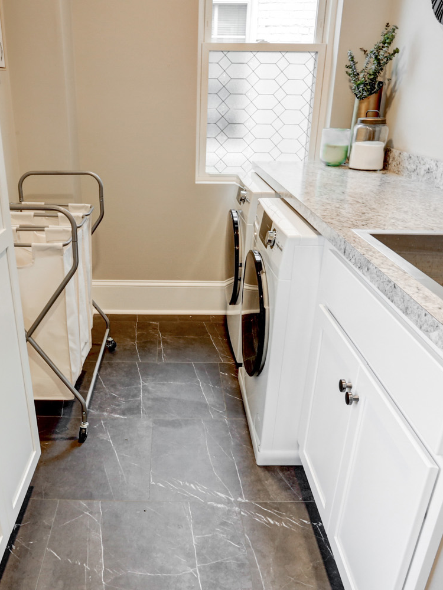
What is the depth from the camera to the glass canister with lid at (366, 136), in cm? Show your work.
Edges: (372, 110), (366, 170)
Actual span parallel to the image plane: about 30.5 cm
Span in the image = sqrt((372 - 366)^2 + (170 - 110)^2) = 60 px
Focal length: about 480 px
Depth = focal length * actual span / span in the image = 480 * 30.5 / 60 = 244.0 cm
